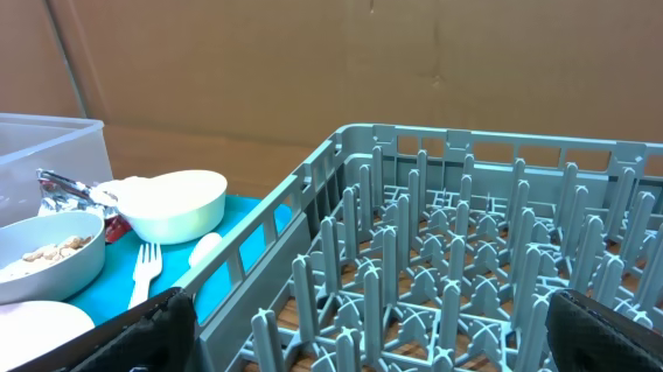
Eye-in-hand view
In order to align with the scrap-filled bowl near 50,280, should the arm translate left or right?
left
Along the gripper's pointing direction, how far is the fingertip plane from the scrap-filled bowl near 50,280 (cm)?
18.7
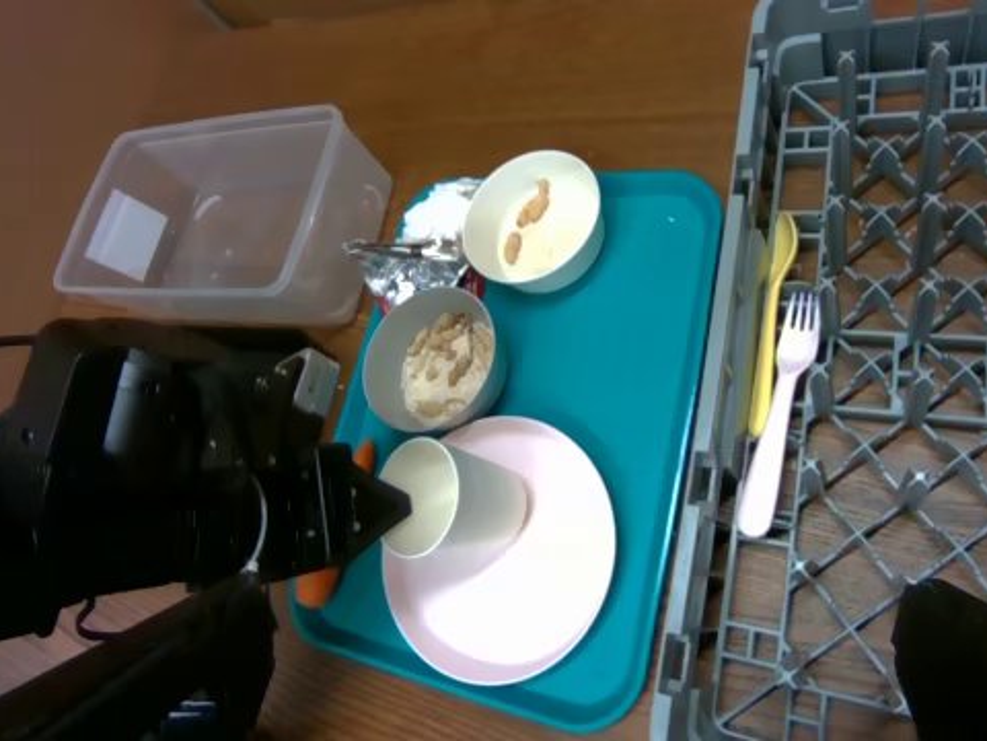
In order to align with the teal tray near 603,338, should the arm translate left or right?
right
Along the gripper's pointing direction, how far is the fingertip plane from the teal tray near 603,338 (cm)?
41.0
